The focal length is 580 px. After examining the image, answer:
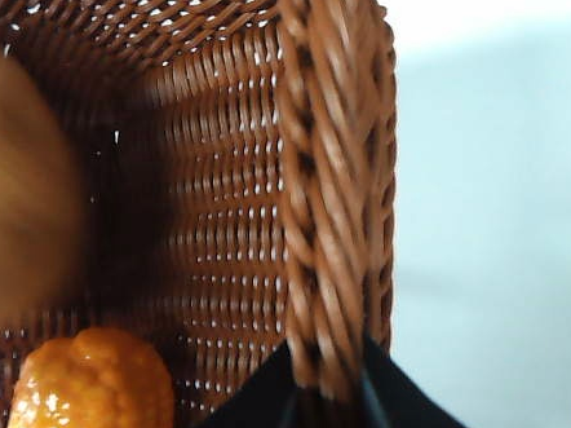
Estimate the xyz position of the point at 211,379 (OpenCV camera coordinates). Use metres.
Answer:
(-0.027, 0.059, 0.210)

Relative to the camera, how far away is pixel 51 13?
0.737 ft

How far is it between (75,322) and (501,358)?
0.630 feet

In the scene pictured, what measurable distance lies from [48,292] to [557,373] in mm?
216

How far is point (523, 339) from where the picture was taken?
0.265 metres

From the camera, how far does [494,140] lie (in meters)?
0.305

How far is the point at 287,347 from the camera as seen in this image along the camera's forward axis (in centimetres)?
11.6

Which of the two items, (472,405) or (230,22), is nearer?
(230,22)

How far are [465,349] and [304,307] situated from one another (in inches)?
7.82

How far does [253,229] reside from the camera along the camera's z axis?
7.96 inches

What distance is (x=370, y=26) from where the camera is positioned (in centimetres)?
13.4

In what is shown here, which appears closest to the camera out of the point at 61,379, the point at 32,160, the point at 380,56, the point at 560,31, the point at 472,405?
the point at 380,56

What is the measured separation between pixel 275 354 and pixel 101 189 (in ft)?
0.550

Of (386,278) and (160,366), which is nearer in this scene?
(386,278)

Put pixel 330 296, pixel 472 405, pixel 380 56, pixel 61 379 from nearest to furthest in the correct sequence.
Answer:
pixel 330 296, pixel 380 56, pixel 61 379, pixel 472 405

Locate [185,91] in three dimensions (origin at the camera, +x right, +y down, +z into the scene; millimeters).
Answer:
(-38, -47, 231)

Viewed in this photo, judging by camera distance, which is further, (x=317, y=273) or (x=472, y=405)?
(x=472, y=405)

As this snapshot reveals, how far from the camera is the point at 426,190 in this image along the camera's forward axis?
1.041 ft

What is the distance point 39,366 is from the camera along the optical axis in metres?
0.194

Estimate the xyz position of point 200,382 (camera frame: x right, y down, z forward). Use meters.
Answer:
(-0.031, 0.061, 0.213)

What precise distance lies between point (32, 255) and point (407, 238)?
0.186 m

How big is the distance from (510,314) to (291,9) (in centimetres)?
21.0

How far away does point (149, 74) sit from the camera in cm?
24.6
